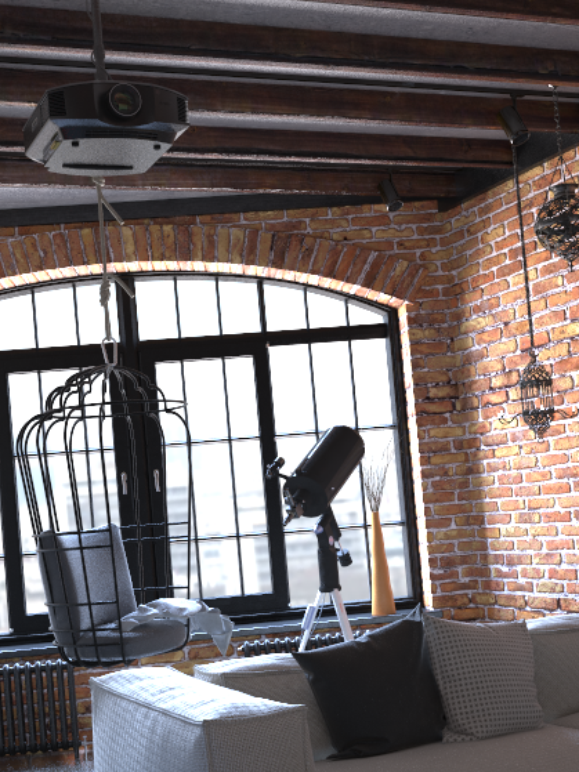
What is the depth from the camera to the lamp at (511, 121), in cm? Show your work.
Edges: (511, 96), (513, 147)
Physical size across the line of sight ≈ 20.7 cm
Size in the image = √((513 − 511)² + (147 − 96)²) = 51 px
Focal length ≈ 1230 px
Depth = focal length × physical size ÷ size in the image = 1230 × 20.7 ÷ 51 = 499.2 cm
